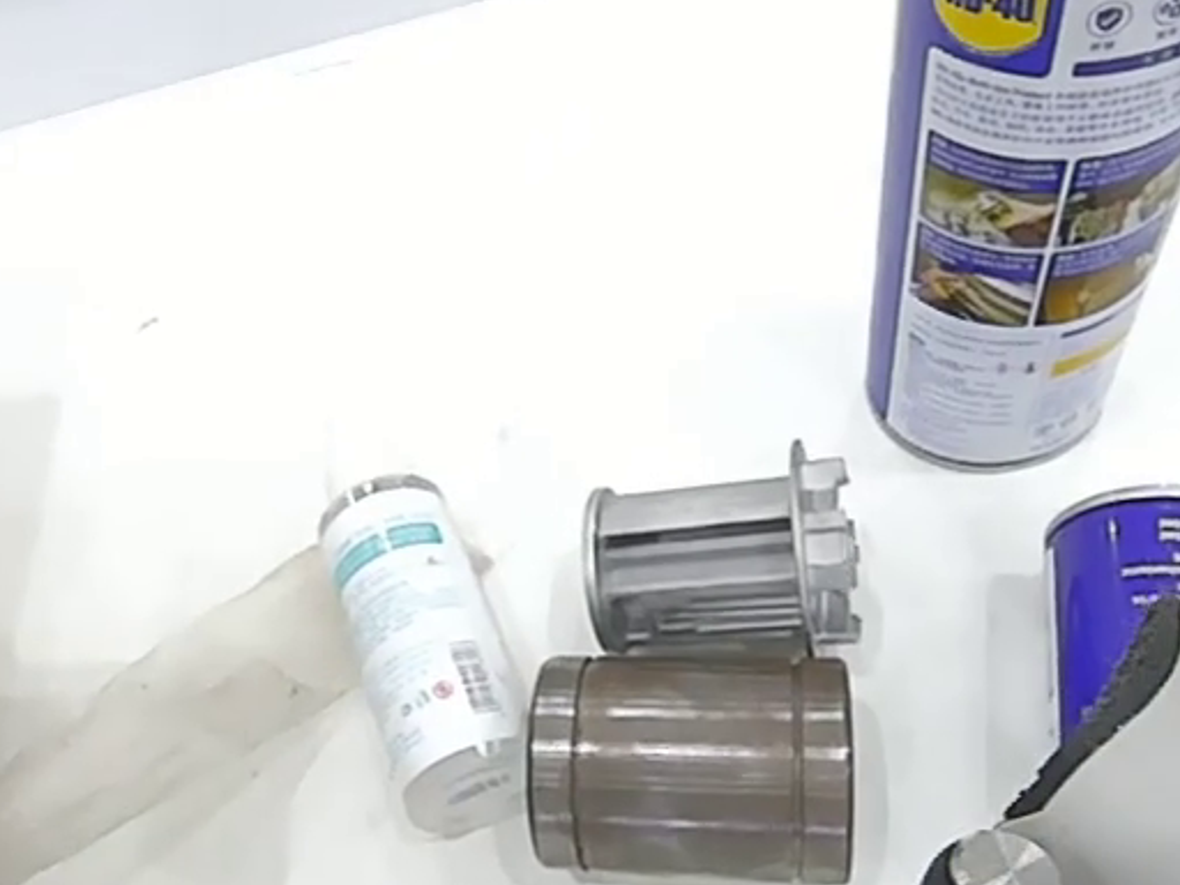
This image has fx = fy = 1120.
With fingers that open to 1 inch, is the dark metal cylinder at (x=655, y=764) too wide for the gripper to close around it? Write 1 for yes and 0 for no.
1

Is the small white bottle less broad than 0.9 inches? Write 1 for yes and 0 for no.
0

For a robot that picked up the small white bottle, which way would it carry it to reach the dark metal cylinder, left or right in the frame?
right

